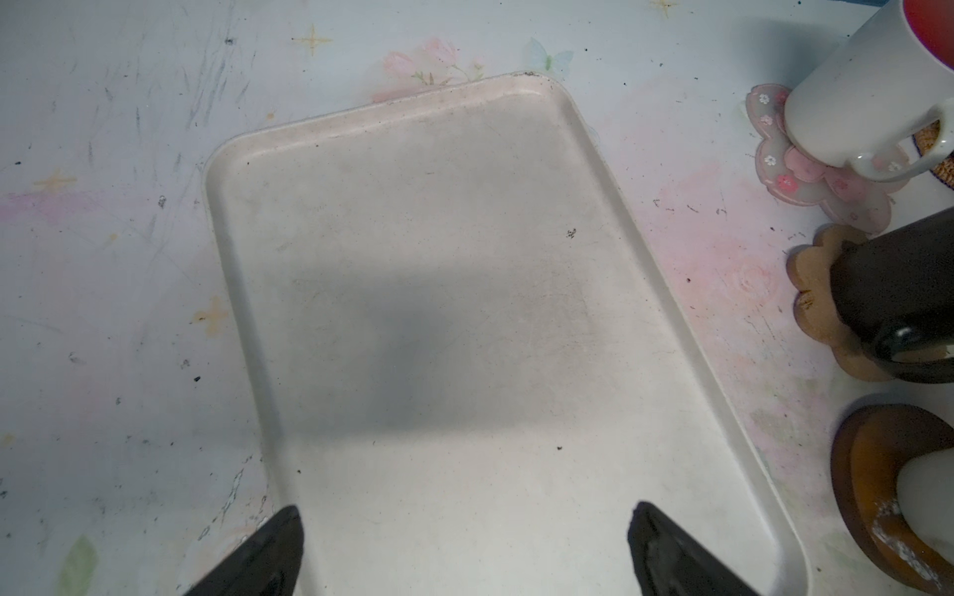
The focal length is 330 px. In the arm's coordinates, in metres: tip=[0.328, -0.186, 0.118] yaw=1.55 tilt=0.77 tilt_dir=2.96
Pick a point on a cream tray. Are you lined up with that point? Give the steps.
Cream tray: at (413, 257)
Spot straight below the gripper: (439, 463)
Gap right in the picture ≈ -0.020 m
Gap up in the picture ≈ 0.122 m
Picture right, in the arm's axes = (cos(yaw), sin(yaw)) = (cos(1.55), sin(1.55)) = (0.021, 1.000)
Picture up, in the arm's axes = (-sin(yaw), cos(yaw)) = (-1.000, 0.021)
Move = gap right × picture right + gap up × picture up = -0.020 × (0.021, 1.000) + 0.122 × (-1.000, 0.021) = (-0.122, -0.017) m
New position = tip + move = (0.328, -0.186) + (-0.122, -0.017) = (0.206, -0.203) m
Distance to move = √((-0.122)² + (-0.017)²) = 0.123 m
Lined up (within 0.02 m)? 0.123 ≥ 0.02, so no
